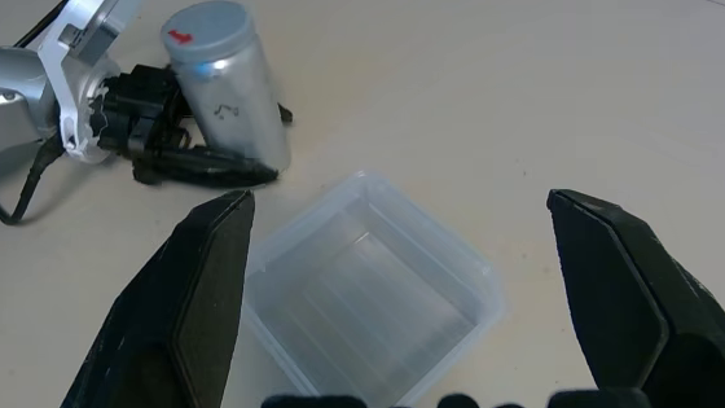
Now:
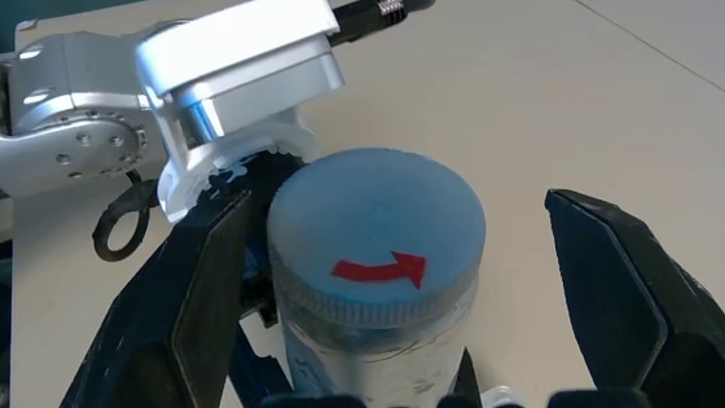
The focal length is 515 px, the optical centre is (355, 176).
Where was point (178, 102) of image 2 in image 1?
moved
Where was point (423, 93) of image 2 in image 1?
[285, 8]
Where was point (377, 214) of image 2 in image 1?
moved
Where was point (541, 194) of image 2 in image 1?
[398, 61]
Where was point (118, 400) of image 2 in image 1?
on the gripper
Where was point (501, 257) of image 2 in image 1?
[370, 114]
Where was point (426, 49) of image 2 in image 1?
out of view
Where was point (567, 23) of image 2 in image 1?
out of view
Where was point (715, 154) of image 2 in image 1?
out of view
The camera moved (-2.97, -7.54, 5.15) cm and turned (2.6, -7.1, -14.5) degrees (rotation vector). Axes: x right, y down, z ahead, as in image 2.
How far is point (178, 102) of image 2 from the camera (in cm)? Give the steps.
In image 1: it moved, so can't triangulate
Depth by eye ≈ 13.2 cm
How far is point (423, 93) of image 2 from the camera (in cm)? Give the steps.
In image 1: (285, 8)
Lens distortion: small
With the camera's turn undone = (285, 8) rotated by (-2.6, 7.1, 14.5) degrees = (390, 30)
Parallax in y = 30 − 93 = -63 px
Pixels from centre = 30 − 176 = -146 px
Depth = (focal length × move down − pixels from centre × move ahead) ÷ parallax = (515 × (-7.54) − (-146) × 5.15) ÷ (-63) = (-3883.1 − (-751.9)) ÷ (-63) = -3131.2 ÷ (-63) = 49.7 cm
